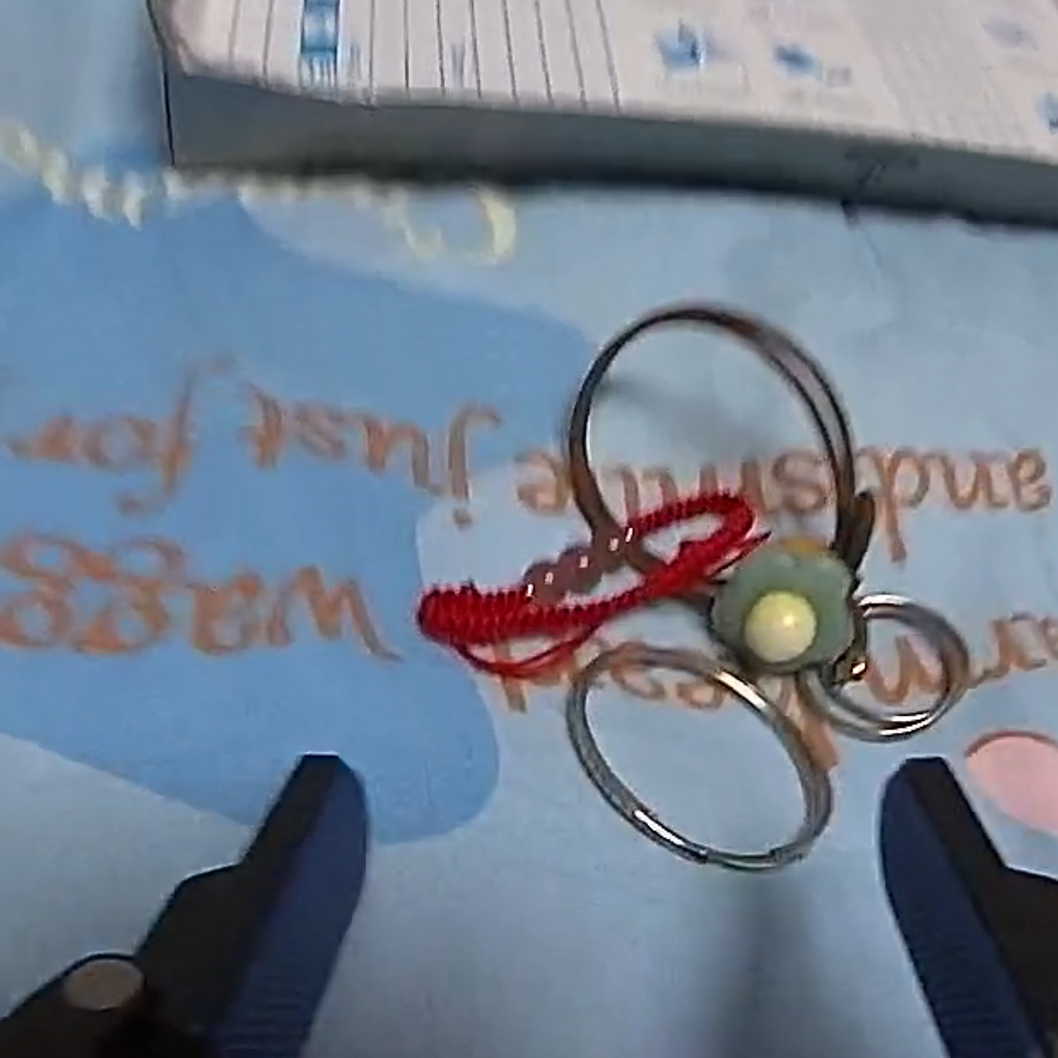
Q: Which half of the photo should I crop off to keep the part of the shallow grey tray at pixel (x=226, y=120), right or left?
A: right
Q: Which way should a virtual pan shift the view, right or left, so that the shallow grey tray at pixel (x=226, y=120) drifts toward the edge?
A: right
